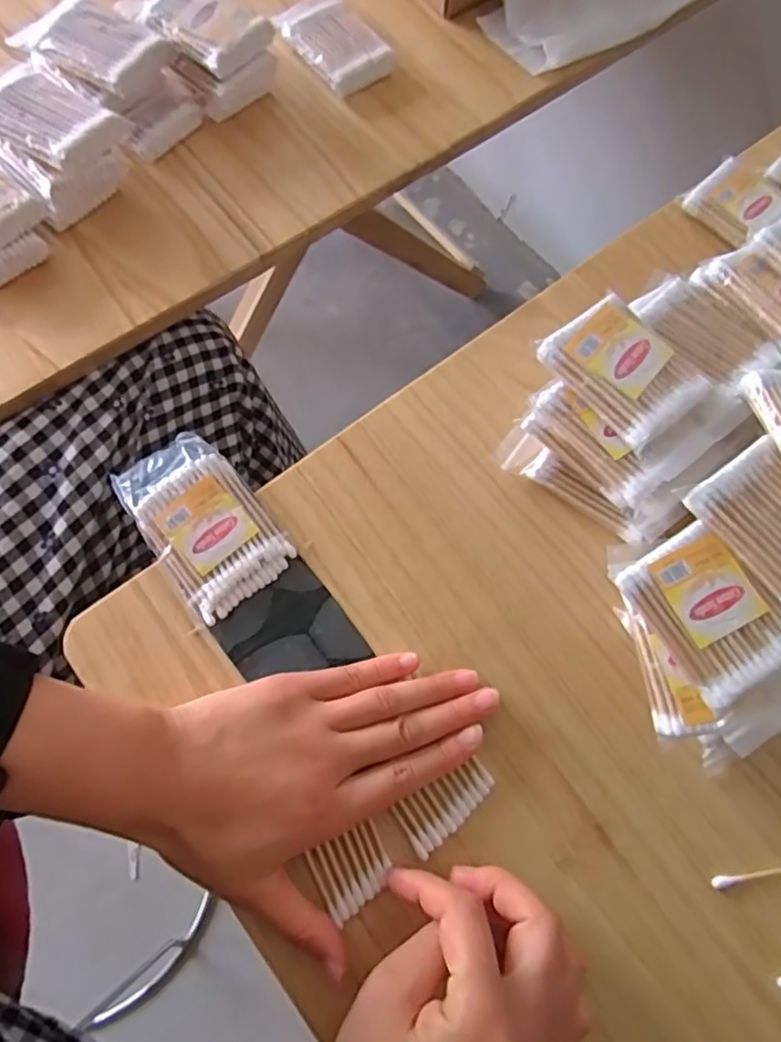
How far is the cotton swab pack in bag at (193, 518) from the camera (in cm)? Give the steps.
Edge pixels: (151, 454), (254, 595)
True span ≈ 9.6 cm
Apparent span = √((254 - 151)² + (595 - 454)²) = 175 px
Focal length ≈ 630 px
Distance from the camera = focal length × true span / apparent span = 630 × 9.6 / 175 = 34.6 cm
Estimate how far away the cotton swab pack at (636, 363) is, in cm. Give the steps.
Edge pixels: (569, 322), (675, 424)
True span ≈ 7.3 cm
Apparent span = √((675 - 569)² + (424 - 322)²) = 147 px
Distance from the camera = focal length × true span / apparent span = 630 × 7.3 / 147 = 31.3 cm
